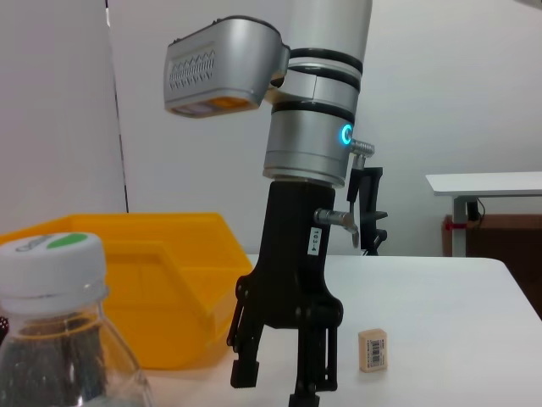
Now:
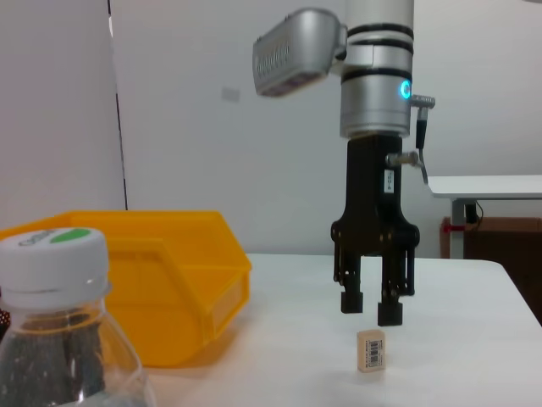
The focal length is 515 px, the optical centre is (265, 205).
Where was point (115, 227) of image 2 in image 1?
[116, 230]
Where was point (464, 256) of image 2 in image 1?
[466, 254]
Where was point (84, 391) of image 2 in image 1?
[83, 395]
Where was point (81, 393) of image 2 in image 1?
[80, 397]
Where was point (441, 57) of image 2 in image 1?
[440, 55]
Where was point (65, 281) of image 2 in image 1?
[62, 286]
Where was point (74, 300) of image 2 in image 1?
[72, 305]
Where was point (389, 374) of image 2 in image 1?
[391, 373]
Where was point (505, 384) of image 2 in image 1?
[507, 382]
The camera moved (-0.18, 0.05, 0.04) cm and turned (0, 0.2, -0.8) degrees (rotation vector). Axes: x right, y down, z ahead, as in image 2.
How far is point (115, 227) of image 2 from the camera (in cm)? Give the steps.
Same point in image 1: (116, 230)
Lens distortion: small
With the camera's turn undone = (116, 230) rotated by (0, -0.2, 0.8) degrees = (114, 228)
Disparity in x = 114 - 115 = -1 px, too small to triangulate
Depth ≈ 56.4 cm
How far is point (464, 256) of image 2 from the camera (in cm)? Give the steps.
Same point in image 1: (466, 254)
Lens distortion: small
With the camera's turn undone = (466, 254) rotated by (0, -0.2, 0.8) degrees = (463, 257)
Disparity in x = 463 - 464 = -1 px, too small to triangulate
Depth ≈ 230.8 cm
